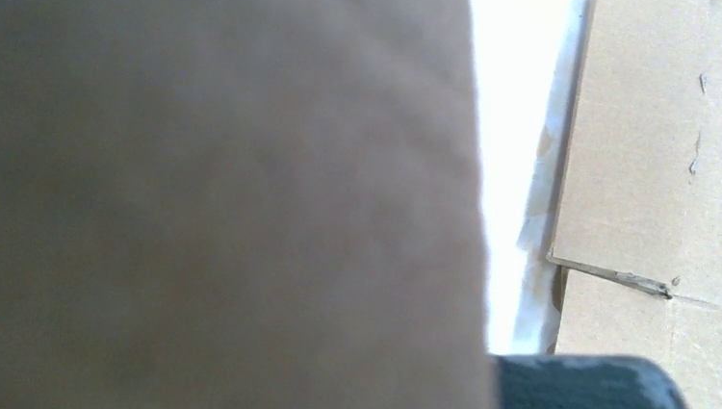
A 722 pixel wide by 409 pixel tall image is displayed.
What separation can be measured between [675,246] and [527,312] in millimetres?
79

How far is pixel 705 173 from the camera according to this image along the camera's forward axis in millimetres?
216

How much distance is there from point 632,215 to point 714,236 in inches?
1.90

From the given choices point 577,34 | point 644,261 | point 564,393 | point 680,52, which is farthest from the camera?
point 577,34

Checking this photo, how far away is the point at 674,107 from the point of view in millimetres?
217

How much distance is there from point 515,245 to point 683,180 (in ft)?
0.29

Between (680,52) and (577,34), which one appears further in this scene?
(577,34)

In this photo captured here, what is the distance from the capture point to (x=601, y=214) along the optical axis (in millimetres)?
205

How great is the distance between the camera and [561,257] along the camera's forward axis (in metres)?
0.20

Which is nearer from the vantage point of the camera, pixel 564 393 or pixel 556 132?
pixel 564 393

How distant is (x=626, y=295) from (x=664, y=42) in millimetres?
142

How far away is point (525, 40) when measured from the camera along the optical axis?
0.27 metres

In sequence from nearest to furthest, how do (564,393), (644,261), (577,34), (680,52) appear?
(564,393) < (644,261) < (680,52) < (577,34)

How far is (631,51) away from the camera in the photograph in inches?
8.92

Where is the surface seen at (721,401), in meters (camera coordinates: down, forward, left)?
(0.093, 0.189, -0.169)

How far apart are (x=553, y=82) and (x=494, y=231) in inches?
4.11

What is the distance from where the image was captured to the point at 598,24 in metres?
0.23

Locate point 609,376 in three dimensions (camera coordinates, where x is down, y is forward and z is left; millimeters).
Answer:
(13, 32, -19)

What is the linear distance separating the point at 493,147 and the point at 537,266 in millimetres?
74

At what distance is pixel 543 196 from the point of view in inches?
9.58

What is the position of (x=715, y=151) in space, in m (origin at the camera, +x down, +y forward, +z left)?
(-0.029, 0.219, -0.191)

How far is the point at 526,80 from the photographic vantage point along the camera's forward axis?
26.1cm

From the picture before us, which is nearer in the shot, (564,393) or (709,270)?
(564,393)
